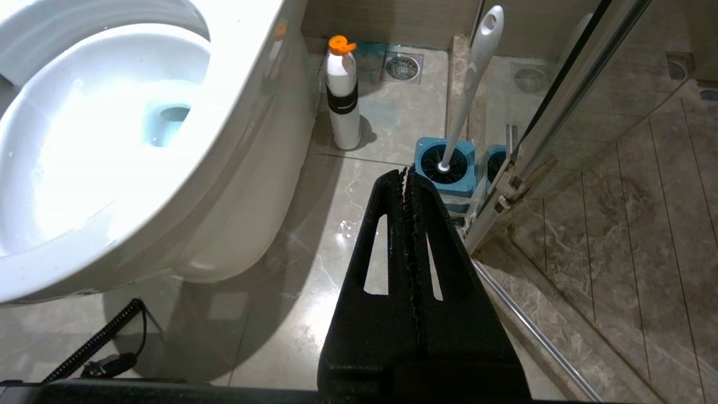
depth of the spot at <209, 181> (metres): 0.412
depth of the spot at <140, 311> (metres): 0.721
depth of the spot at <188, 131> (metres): 0.388
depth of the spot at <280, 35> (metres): 0.488
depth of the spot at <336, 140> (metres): 0.835
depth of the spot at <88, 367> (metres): 0.518
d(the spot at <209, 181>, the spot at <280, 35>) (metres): 0.214
